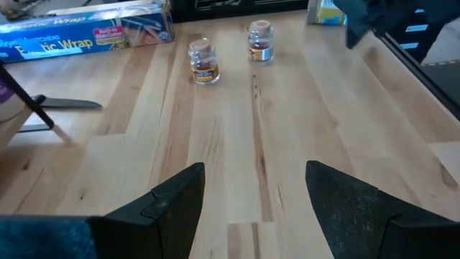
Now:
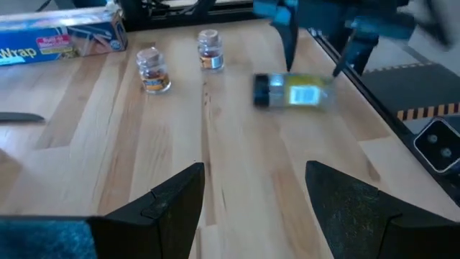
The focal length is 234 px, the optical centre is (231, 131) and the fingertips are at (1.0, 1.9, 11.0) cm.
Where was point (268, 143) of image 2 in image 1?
[325, 141]
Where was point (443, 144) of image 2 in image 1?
out of view
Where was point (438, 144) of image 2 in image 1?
out of view
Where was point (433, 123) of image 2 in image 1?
out of view
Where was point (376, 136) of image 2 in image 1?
[449, 138]
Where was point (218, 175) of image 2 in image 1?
[273, 172]
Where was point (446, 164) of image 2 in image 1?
out of view
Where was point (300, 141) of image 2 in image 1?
[361, 140]
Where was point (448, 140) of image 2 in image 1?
out of view
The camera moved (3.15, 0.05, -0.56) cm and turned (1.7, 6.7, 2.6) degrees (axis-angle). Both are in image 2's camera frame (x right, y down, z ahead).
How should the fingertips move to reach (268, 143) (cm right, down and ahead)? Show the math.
Match in image 1: (325, 141)
Lens distortion: small
Corrected for the turn = (325, 141) rotated by (-1.7, -6.7, -2.6) degrees = (295, 144)
Parallax in x = 295 - 268 = 27 px
Pixels from centre = 295 - 231 = 64 px
Depth = (focal length × move right - pixels from centre × move ahead) / parallax = (234 × 3.15 - 64 × (-0.56)) / 27 = (737.1 - (-35.84)) / 27 = 772.94 / 27 = 28.6 cm
Right of the camera = (x - centre x) × depth / focal length = (268 - 231) × 28.6 / 234 = 4.5 cm
Down from the camera = (y - centre y) × depth / focal length = (143 - 131) × 28.6 / 234 = 1.5 cm
From the fingertips = (right, down, depth) - fingertips = (4.5, 1.5, 28.6) - (1.0, 1.9, 11.0) = (3.5, -0.4, 17.6) cm
Between the fingers? no
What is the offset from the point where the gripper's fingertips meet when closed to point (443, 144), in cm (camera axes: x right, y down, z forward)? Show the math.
Match in image 1: out of view, so can't triangulate
Depth by eye ≈ 22.4 cm
Right of the camera ≈ 20.6 cm
Down from the camera ≈ 1.2 cm
From the fingertips = (right, down, depth) - fingertips = (20.6, 1.2, 22.4) - (1.0, 1.9, 11.0) = (19.6, -0.7, 11.4) cm
Between the fingers? no
